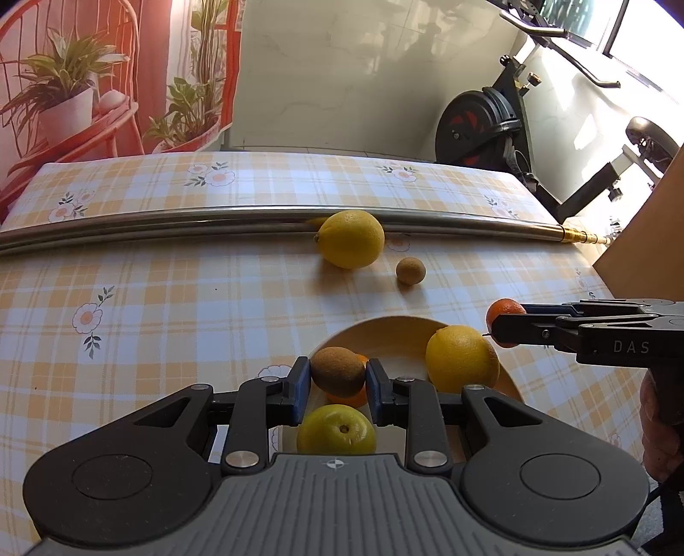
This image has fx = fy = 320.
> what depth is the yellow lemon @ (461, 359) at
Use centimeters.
Maybe 21.2 cm.
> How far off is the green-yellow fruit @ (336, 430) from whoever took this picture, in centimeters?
Around 16.8 cm.
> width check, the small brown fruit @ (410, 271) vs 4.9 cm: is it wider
No
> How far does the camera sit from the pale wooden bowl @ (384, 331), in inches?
Roughly 9.8 in.
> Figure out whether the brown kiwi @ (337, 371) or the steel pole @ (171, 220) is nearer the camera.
The brown kiwi, by the look of it.
